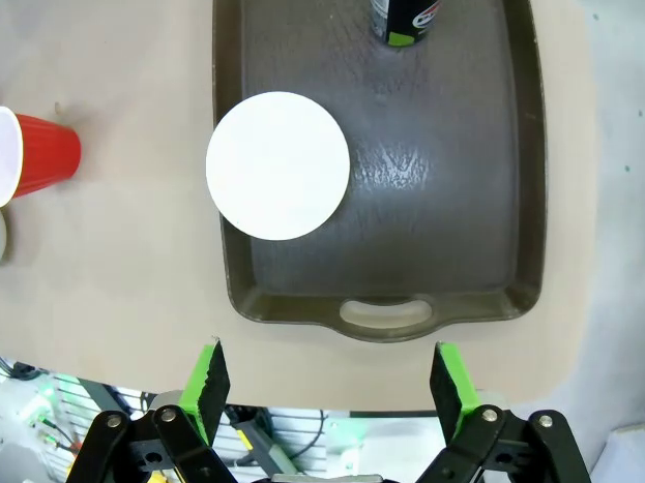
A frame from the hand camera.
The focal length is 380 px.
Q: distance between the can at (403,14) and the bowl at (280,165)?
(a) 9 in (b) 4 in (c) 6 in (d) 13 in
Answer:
(c)
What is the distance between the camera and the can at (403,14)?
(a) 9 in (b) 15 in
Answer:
(a)
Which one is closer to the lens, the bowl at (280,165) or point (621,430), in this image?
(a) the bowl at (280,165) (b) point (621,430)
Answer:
(a)
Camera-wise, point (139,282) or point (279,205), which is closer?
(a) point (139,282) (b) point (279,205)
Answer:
(b)
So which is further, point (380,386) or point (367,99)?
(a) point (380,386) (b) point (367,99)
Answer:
(a)
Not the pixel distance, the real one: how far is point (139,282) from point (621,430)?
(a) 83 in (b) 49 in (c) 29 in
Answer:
(a)
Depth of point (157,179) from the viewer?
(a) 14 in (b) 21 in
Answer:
(a)
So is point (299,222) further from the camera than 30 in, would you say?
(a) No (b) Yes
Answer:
(a)
